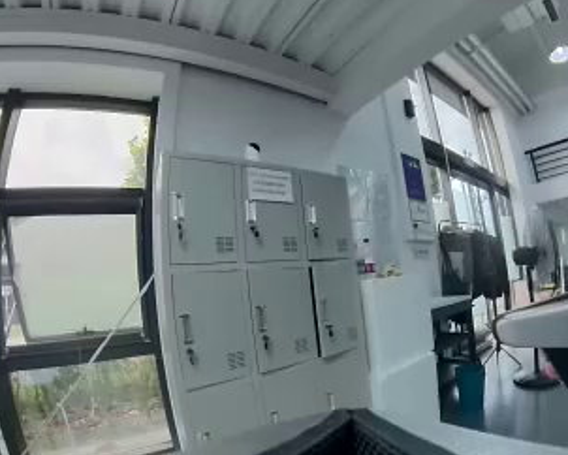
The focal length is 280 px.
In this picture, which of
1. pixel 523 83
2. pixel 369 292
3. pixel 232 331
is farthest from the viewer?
pixel 523 83

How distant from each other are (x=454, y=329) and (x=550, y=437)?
1248mm

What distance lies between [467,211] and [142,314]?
13.507 ft

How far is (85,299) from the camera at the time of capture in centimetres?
155.5

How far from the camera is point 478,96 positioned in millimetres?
5044

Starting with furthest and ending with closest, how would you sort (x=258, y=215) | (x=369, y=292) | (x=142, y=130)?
(x=142, y=130) > (x=369, y=292) > (x=258, y=215)

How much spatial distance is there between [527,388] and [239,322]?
7.207 feet

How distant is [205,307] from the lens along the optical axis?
3.452ft

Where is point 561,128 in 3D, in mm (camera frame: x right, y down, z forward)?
(5984, -2539, 4485)

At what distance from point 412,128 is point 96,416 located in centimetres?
364.8

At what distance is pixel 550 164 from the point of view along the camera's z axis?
15.577ft

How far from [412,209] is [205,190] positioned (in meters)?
2.013

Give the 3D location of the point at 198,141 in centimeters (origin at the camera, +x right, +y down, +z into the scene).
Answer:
(-51.1, -50.9, 170.9)

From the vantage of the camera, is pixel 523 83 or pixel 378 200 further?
pixel 523 83

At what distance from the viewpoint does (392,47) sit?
5.573 feet

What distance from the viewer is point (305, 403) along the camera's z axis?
1.113 m

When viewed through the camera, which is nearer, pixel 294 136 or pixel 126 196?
pixel 126 196

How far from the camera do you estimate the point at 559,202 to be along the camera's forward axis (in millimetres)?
4437

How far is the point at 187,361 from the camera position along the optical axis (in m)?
0.965

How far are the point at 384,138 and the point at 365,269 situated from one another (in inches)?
63.52

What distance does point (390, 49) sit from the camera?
171.4cm

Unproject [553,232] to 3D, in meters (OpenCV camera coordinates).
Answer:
(2.158, -0.044, 1.686)

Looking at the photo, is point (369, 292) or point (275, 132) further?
point (275, 132)
